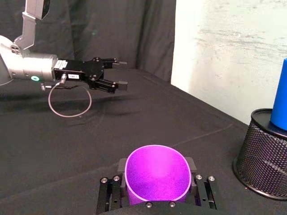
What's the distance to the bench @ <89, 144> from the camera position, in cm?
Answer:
32.9 cm
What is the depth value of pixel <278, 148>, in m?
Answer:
0.210 m
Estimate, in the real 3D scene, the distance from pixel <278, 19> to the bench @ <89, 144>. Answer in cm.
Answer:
67.9 cm
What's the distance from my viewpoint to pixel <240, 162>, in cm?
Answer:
26.5 cm
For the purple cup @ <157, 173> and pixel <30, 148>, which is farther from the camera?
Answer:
pixel <30, 148>
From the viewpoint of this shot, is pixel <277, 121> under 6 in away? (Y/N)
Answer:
N
